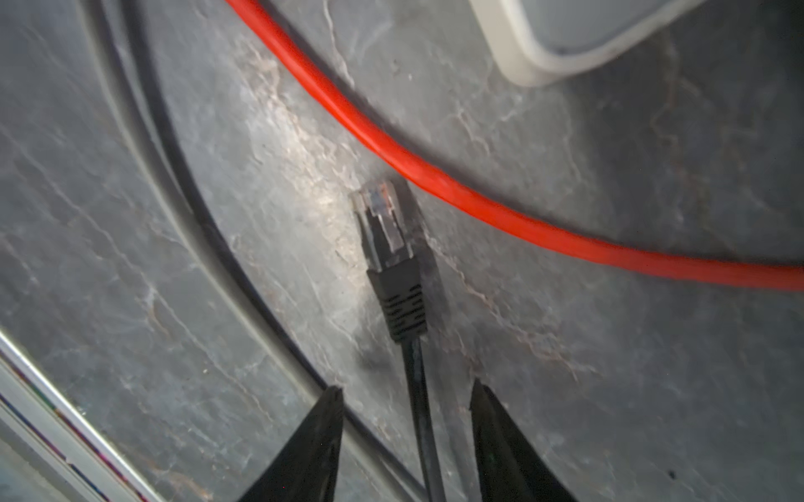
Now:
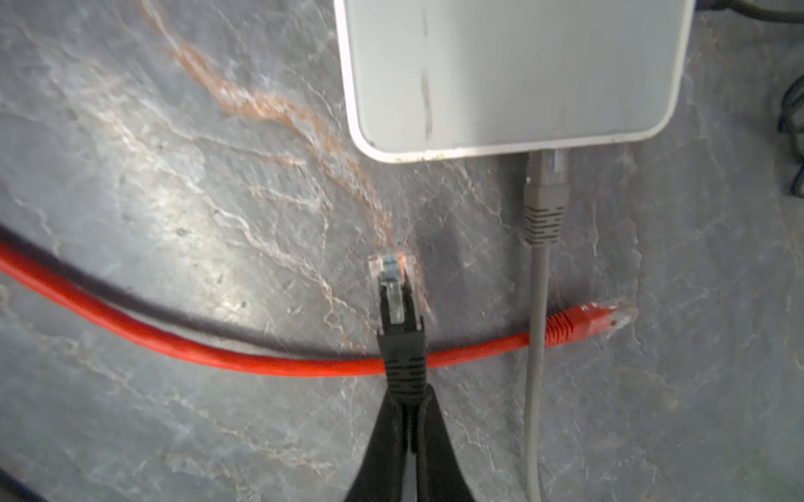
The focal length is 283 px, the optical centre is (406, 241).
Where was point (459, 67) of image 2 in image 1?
out of view
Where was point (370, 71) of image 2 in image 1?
out of view
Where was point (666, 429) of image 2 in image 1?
out of view
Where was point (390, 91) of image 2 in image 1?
out of view
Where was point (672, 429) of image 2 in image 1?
out of view
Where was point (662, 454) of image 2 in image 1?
out of view
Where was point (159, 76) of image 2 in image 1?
out of view
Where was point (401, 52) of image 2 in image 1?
out of view
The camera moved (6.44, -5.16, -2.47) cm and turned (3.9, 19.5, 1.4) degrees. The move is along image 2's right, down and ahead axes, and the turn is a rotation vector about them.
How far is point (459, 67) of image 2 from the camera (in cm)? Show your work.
In image 1: out of view, so can't triangulate
Estimated depth ≈ 7.5 cm
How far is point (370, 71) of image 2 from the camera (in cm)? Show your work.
In image 1: out of view, so can't triangulate
Estimated depth ≈ 7.0 cm
